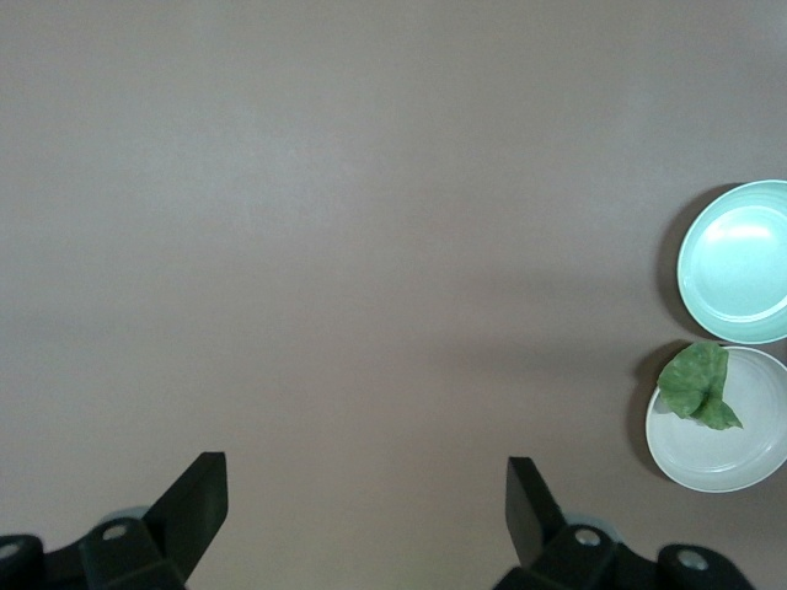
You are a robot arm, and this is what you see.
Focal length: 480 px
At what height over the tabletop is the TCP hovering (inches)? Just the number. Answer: 17.7
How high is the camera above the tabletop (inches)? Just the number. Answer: 23.7
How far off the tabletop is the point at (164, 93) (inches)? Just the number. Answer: 0.0
